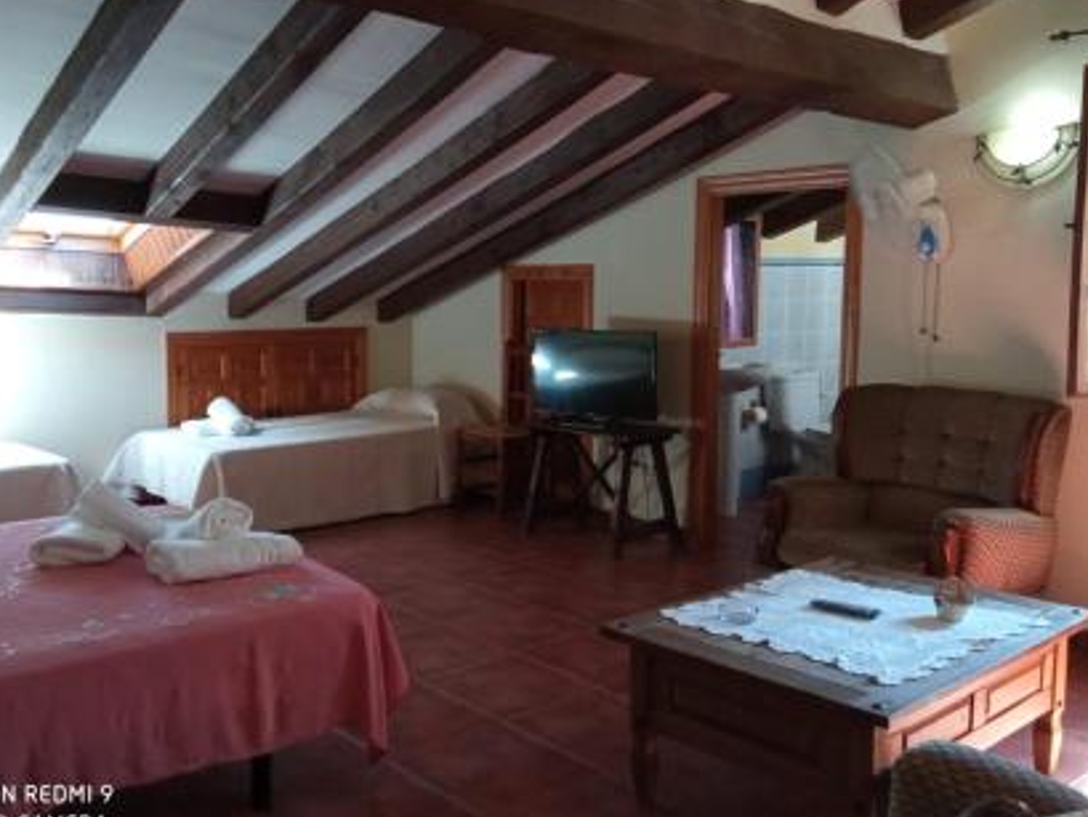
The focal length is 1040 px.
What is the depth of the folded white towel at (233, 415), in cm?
598.8
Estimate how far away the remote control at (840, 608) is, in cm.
284.8
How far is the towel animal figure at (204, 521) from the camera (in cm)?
302.7
